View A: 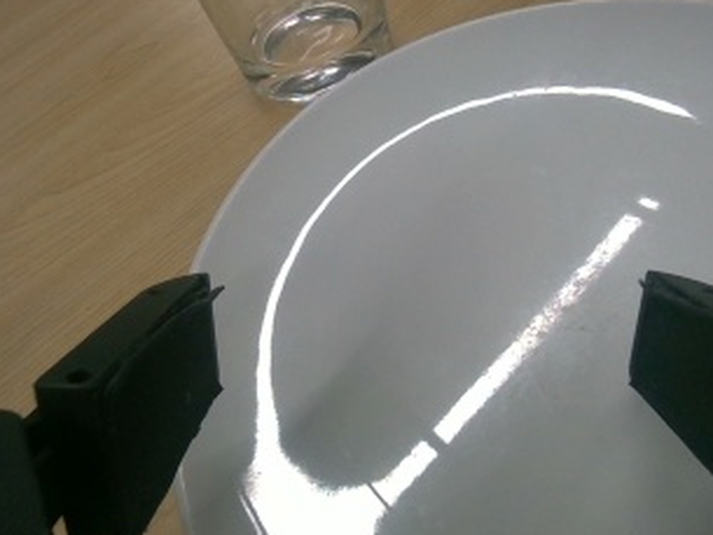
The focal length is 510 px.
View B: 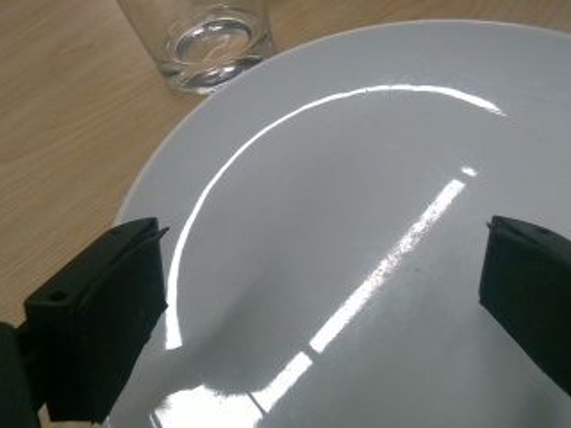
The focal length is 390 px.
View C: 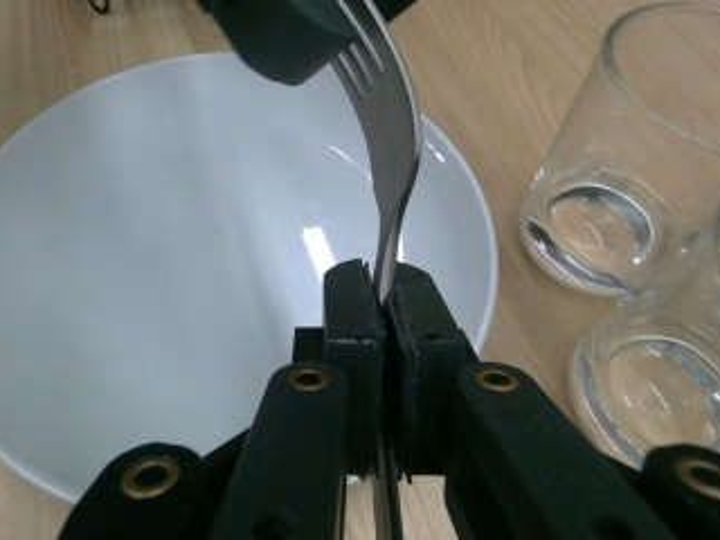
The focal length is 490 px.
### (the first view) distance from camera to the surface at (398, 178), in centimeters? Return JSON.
{"answer_cm": 15.6}

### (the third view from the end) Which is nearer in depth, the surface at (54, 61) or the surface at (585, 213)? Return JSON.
{"answer": "surface at (585, 213)"}

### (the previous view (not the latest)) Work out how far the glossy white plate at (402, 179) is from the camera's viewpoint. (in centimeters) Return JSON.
{"answer_cm": 14.1}

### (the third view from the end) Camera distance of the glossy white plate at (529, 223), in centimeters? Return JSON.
{"answer_cm": 13.9}

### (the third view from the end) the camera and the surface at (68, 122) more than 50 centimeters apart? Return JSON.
{"answer": false}

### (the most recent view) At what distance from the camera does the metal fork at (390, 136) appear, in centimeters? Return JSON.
{"answer_cm": 8.8}

